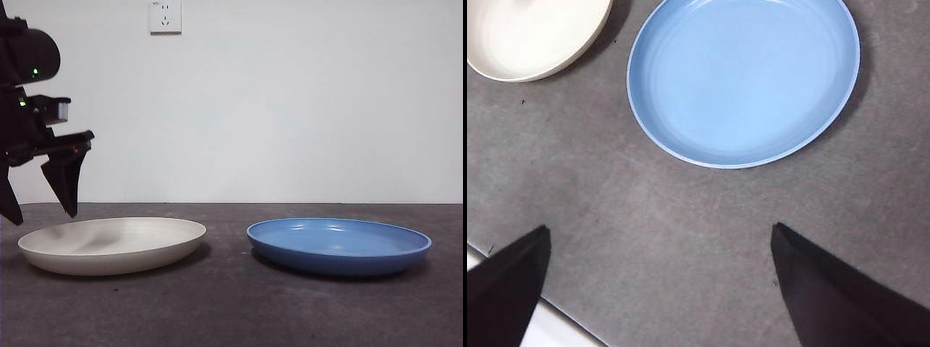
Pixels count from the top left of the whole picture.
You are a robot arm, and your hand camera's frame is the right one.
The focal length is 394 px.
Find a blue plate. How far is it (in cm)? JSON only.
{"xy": [746, 65], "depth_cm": 36.4}
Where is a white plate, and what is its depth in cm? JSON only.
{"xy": [541, 7], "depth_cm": 46.5}
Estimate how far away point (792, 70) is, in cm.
34.8
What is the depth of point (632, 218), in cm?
35.3
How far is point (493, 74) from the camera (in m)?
0.435
